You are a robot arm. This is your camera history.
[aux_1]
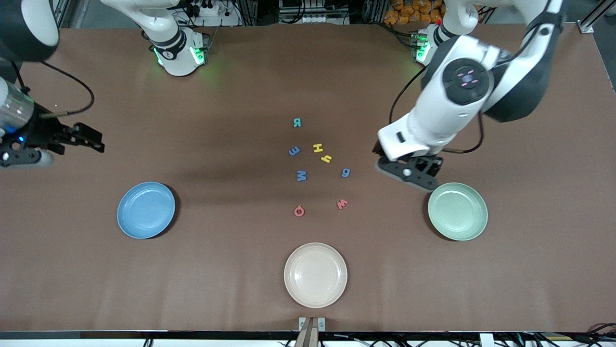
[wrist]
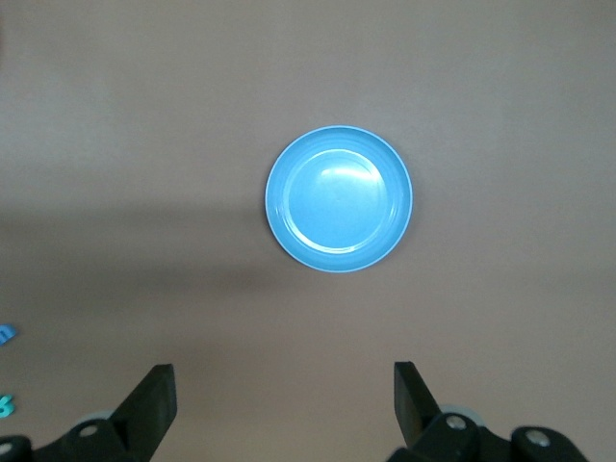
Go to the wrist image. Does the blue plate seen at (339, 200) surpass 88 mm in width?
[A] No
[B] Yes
[B]
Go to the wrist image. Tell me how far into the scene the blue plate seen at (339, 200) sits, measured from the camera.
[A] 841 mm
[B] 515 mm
[B]
